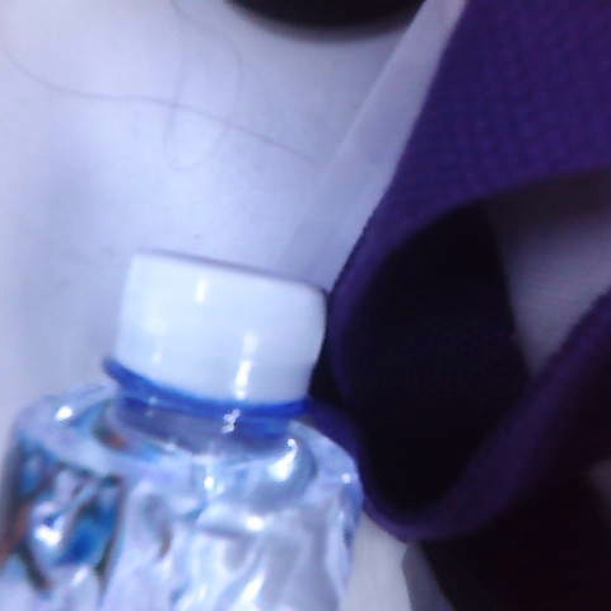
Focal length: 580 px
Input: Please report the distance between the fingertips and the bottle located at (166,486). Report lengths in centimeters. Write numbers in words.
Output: two centimetres
